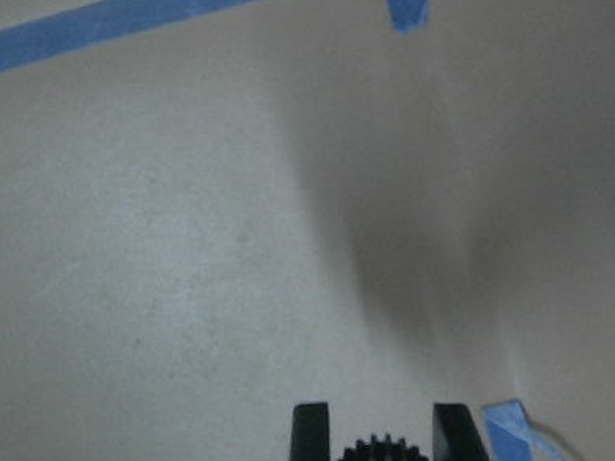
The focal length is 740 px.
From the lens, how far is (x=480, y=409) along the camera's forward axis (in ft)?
0.66

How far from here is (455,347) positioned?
0.20 m

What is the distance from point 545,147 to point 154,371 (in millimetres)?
120

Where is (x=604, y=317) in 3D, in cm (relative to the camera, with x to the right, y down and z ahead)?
(7.8, 2.3, 19.4)

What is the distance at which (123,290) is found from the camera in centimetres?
20.2

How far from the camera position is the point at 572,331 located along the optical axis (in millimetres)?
196

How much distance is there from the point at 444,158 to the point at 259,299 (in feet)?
0.20

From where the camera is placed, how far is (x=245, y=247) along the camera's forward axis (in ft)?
0.65

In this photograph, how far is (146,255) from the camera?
0.655 feet

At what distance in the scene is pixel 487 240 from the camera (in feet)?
0.63

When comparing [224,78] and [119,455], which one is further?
[119,455]

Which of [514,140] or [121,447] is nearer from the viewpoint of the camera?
[514,140]

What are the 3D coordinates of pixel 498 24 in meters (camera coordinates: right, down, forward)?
(0.047, -0.051, 0.180)

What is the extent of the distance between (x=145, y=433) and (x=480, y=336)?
0.316ft

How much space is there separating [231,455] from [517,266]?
0.309 ft

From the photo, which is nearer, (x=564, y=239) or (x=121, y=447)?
(x=564, y=239)

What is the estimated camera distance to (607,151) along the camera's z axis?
0.18 metres

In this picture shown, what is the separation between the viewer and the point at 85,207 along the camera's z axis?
7.79 inches

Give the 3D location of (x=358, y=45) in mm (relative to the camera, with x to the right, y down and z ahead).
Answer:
(13, -47, 183)

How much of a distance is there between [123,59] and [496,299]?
0.12 metres

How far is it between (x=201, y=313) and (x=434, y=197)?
0.07 metres
